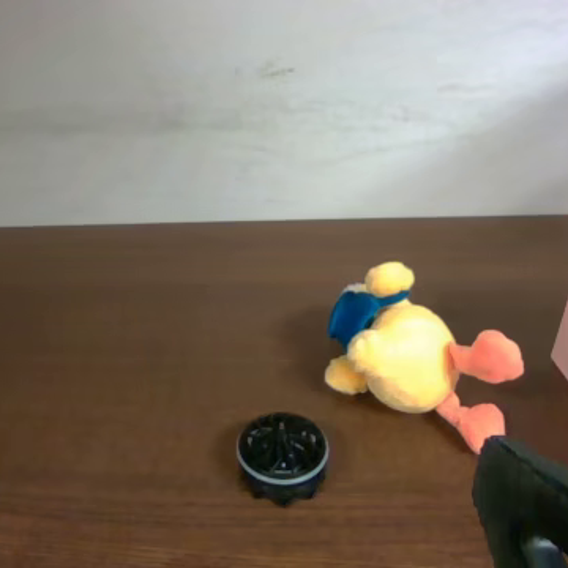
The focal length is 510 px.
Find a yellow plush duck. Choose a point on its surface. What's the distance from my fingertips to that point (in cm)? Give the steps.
Where the fingertips would meet: pixel (232, 466), depth: about 9.5 cm
Yellow plush duck: pixel (404, 362), depth: about 30.5 cm
Ahead = object depth - fingertip depth = 30.5 - 9.5 = 21.0 cm
Right of the fingertips: about 10.1 cm
Down from the fingertips: about 1.2 cm
Distance = sqrt(ahead^2 + right^2 + down^2) = sqrt(21.0^2 + 10.1^2 + 1.2^2) = 23.3 cm
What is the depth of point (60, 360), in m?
0.410
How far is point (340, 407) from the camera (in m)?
0.344
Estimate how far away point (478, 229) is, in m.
0.566
